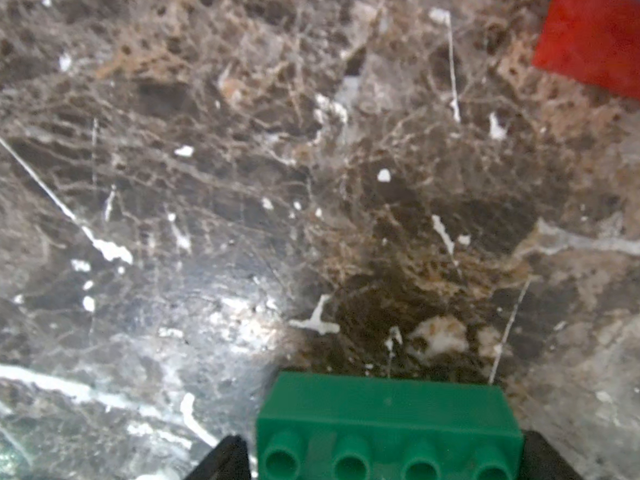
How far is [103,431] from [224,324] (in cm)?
5.3

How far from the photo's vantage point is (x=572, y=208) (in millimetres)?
84

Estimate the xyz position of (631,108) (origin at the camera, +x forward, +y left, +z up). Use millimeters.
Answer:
(77, -75, 30)

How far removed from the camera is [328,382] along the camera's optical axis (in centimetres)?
9.9

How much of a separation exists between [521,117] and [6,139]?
133mm

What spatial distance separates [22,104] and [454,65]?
11.0 cm

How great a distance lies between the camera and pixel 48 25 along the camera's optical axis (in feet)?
0.337

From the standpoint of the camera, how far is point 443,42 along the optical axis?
3.29 inches

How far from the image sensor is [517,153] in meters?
0.084

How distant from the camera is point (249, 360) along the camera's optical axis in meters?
0.110

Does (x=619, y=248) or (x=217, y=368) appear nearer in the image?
(x=619, y=248)

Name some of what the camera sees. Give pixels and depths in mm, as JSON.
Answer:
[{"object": "dark green oblong lego brick", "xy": [390, 462], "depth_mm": 84}]

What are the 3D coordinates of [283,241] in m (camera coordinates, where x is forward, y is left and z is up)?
(0.101, 0.009, 0.000)

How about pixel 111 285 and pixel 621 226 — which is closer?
pixel 621 226

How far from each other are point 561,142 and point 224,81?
8.5 centimetres

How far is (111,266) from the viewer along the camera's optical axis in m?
0.113

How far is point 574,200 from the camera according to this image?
3.28 inches
